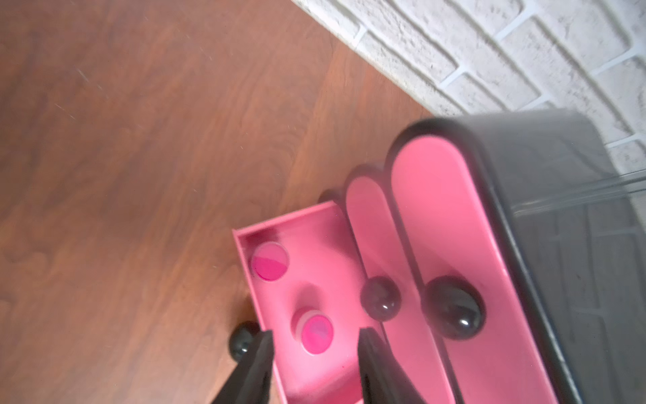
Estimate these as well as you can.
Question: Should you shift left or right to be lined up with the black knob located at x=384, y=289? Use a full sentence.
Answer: To reach the black knob located at x=384, y=289, the hand has to go right.

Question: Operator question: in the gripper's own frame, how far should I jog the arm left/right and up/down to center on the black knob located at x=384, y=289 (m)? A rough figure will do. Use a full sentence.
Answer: Aligning the claw with the black knob located at x=384, y=289 in the gripper frame takes 0.05 metres to the right and 0.05 metres down.

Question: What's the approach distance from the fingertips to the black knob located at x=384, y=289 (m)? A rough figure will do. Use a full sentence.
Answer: The gripper's remaining advance to be level with the black knob located at x=384, y=289 is 0.07 metres.

